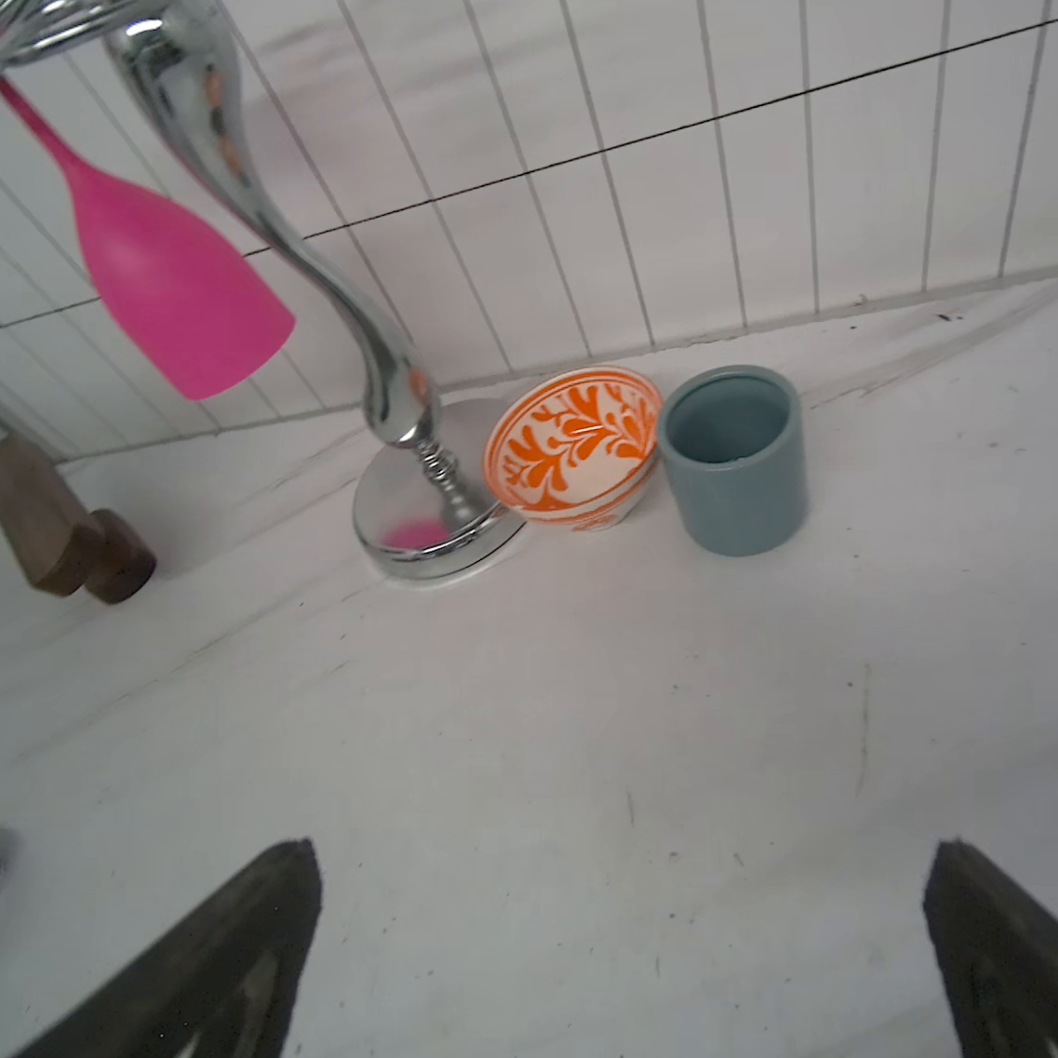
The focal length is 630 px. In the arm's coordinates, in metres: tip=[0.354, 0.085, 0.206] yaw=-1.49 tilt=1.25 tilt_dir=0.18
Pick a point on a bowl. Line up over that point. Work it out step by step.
Bowl: pixel (575, 439)
Where the gripper would land: (771, 1049)
Gap right in the picture ≈ -0.078 m
Gap up in the picture ≈ 0.301 m
Picture right, in the arm's axes = (cos(yaw), sin(yaw)) = (cos(-1.49), sin(-1.49)) = (0.081, -0.997)
Picture up, in the arm's axes = (-sin(yaw), cos(yaw)) = (0.997, 0.081)
Move = gap right * picture right + gap up * picture up = -0.078 * (0.081, -0.997) + 0.301 * (0.997, 0.081) = (0.294, 0.102) m
Target = tip + move = (0.354, 0.085) + (0.294, 0.102) = (0.648, 0.187) m
Length of the move = sqrt(0.294^2 + 0.102^2) = 0.311 m
Lined up before the move (within 0.02 m)? 0.311 >= 0.02, so no
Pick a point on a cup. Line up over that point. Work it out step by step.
Cup: pixel (730, 420)
Where the gripper would land: (771, 1049)
Gap right in the picture ≈ 0.026 m (as if seen from straight overhead; perspective puts the point's pixel left of the landing spot)
Gap up in the picture ≈ 0.256 m
Picture right, in the arm's axes = (cos(yaw), sin(yaw)) = (cos(-1.49), sin(-1.49)) = (0.081, -0.997)
Picture up, in the arm's axes = (-sin(yaw), cos(yaw)) = (0.997, 0.081)
Move = gap right * picture right + gap up * picture up = 0.026 * (0.081, -0.997) + 0.256 * (0.997, 0.081) = (0.257, -0.005) m
Target = tip + move = (0.354, 0.085) + (0.257, -0.005) = (0.611, 0.080) m
Length of the move = sqrt(0.257^2 + (-0.005)^2) = 0.257 m
Lined up before the move (within 0.02 m)? 0.257 >= 0.02, so no
